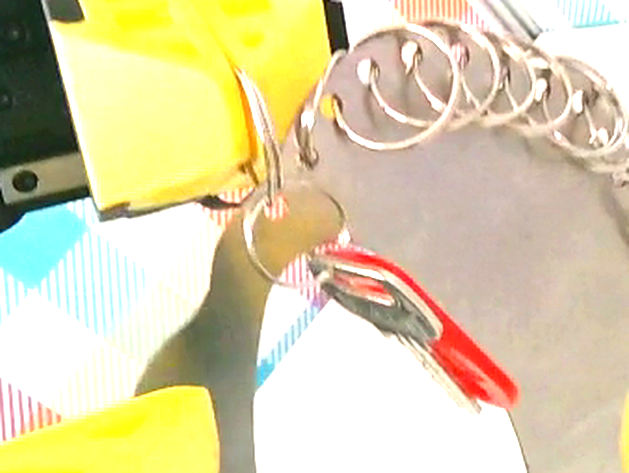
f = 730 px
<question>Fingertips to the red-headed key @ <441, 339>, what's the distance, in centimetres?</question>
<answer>4.1 centimetres</answer>
